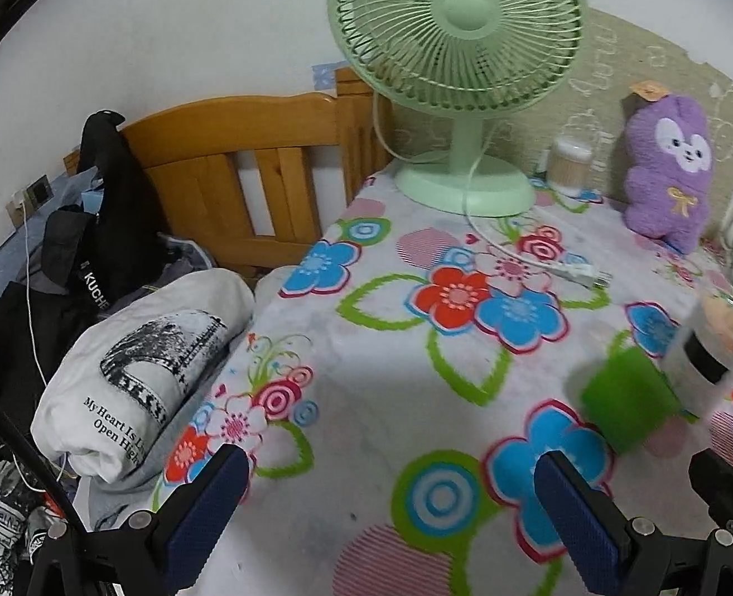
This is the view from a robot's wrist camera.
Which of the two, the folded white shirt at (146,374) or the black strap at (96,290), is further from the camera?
From the camera's viewpoint, the farther of the folded white shirt at (146,374) and the black strap at (96,290) is the black strap.
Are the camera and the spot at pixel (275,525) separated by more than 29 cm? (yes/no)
no
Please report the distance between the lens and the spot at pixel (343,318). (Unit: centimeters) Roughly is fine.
The spot at pixel (343,318) sits 25 cm from the camera.
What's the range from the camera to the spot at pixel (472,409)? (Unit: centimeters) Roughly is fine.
The spot at pixel (472,409) is at a depth of 18 cm.
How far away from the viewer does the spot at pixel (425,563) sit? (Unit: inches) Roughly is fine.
The z-distance from the camera to the spot at pixel (425,563) is 5 in.
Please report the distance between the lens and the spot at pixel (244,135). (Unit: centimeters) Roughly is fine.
Seen from the camera, the spot at pixel (244,135) lies at a depth of 51 cm.
